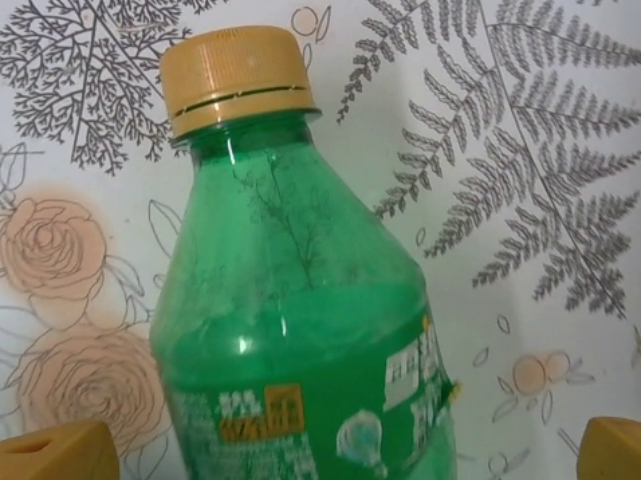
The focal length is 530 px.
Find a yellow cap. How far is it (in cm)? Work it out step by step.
Position in the image: (231, 73)
Opposite edges: (164, 90), (303, 62)
Apparent span = √((303 - 164)² + (90 - 62)²) = 142 px
Actual span ≈ 2.8 cm
Depth = focal length × actual span / apparent span = 530 × 2.8 / 142 = 10.5 cm
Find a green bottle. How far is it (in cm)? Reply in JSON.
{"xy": [309, 388], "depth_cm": 9.0}
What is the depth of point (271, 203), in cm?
10.1
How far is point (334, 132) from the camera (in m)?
0.148
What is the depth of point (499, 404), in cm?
16.6
